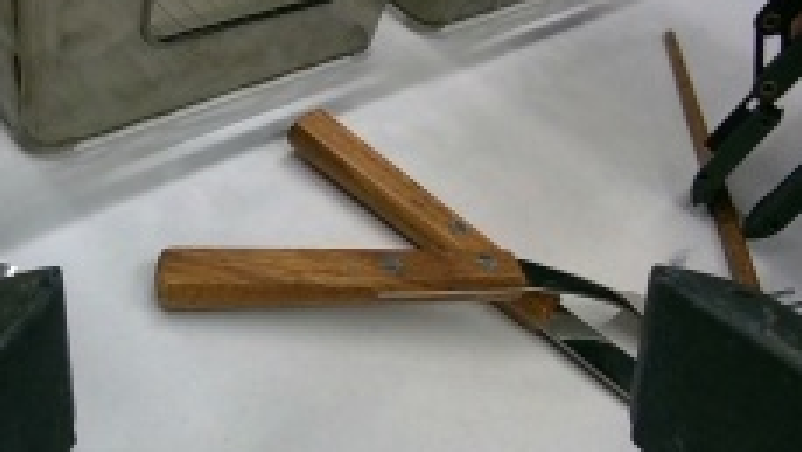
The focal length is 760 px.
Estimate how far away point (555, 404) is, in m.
0.21
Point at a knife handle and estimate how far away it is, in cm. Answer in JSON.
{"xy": [229, 278], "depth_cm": 19.5}
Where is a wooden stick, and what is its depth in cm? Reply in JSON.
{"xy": [723, 211], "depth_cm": 28.5}
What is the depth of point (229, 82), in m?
0.26
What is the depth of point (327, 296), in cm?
20.0
